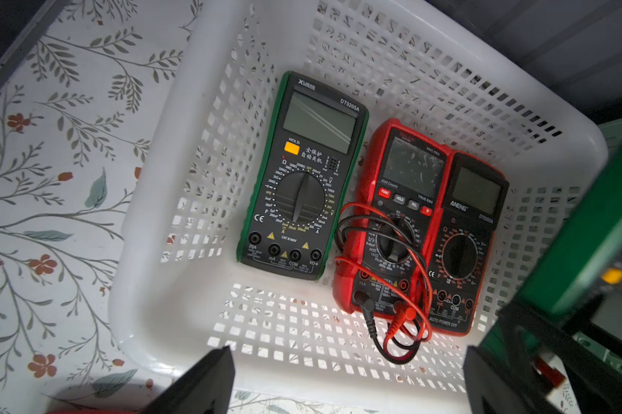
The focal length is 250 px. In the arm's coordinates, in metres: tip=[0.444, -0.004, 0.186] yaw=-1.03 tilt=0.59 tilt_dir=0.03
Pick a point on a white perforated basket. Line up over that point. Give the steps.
White perforated basket: pixel (176, 215)
Going straight down, the gripper lands at: (294, 280)
Offset right in the picture ≈ -0.078 m
Offset up in the picture ≈ 0.056 m
Picture right, in the arm's axes = (cos(yaw), sin(yaw)) = (cos(-1.03), sin(-1.03)) = (0.515, -0.857)
Picture up, in the arm's axes = (-sin(yaw), cos(yaw)) = (0.857, 0.515)
Move = offset right · picture right + offset up · picture up = -0.078 · (0.515, -0.857) + 0.056 · (0.857, 0.515) = (0.008, 0.096) m
New position = tip + move = (0.444, -0.004) + (0.008, 0.096) = (0.452, 0.092) m
Length of the move = √(0.008² + 0.096²) = 0.096 m
Lined up before moving (within 0.02 m)? 0.096 ≥ 0.02, so no
